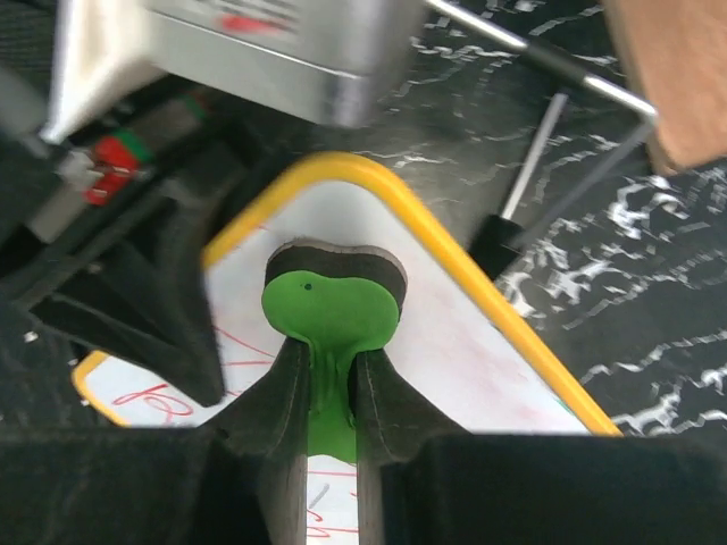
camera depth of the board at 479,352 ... 145 millimetres
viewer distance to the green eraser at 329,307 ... 121 millimetres
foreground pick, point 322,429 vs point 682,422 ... point 322,429
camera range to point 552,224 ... 302 millimetres
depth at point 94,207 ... 109 millimetres
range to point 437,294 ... 136 millimetres
